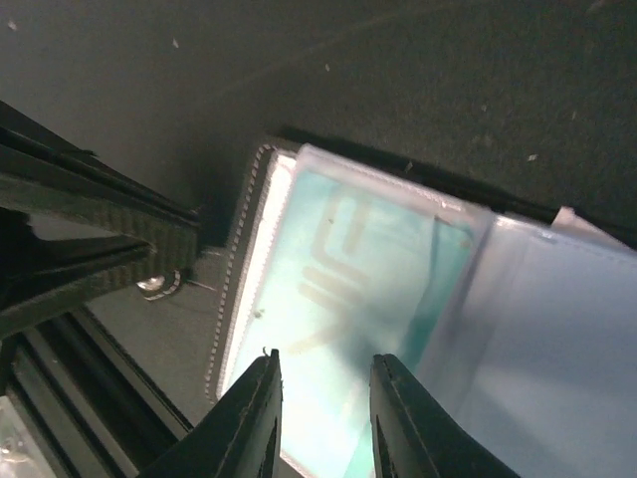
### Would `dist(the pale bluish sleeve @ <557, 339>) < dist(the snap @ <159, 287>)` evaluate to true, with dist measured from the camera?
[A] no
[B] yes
B

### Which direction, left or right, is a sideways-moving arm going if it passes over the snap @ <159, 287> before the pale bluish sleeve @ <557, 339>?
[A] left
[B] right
B

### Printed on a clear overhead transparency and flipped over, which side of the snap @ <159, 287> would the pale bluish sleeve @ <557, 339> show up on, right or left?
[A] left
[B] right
A

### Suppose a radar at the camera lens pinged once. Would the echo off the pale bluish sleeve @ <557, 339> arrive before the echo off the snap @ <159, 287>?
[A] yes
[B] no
A

